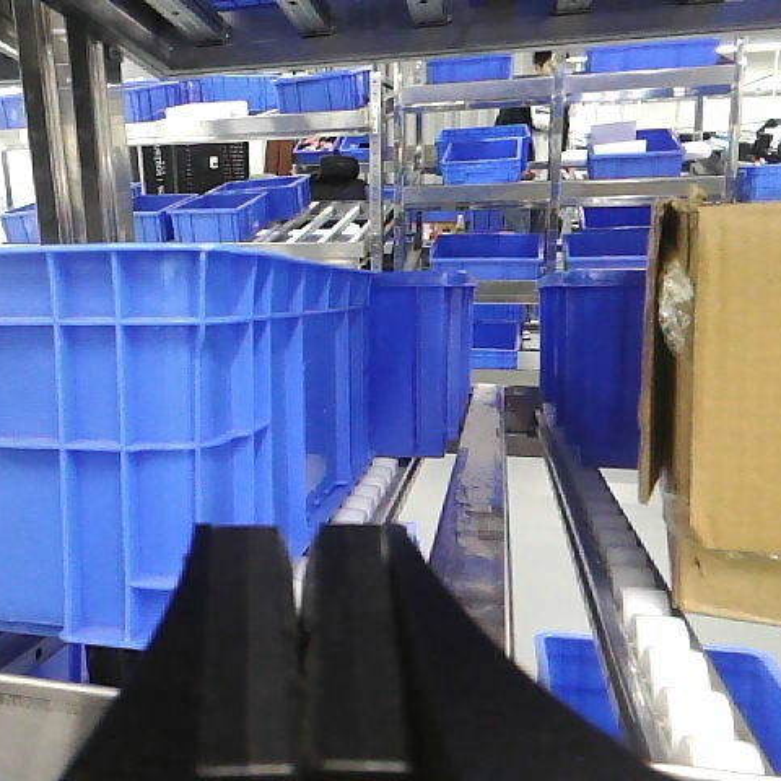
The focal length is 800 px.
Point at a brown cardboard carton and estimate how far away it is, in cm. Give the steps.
Pixel: (737, 392)
Endpoints: (728, 204), (728, 617)
Size in the image = 617 − 204 = 413 px
Real size ≈ 19.9 cm
Depth = focal length × real size / size in the image = 800 × 19.9 / 413 = 38.5 cm
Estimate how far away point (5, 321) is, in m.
0.336
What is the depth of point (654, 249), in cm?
40.5
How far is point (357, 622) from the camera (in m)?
0.091
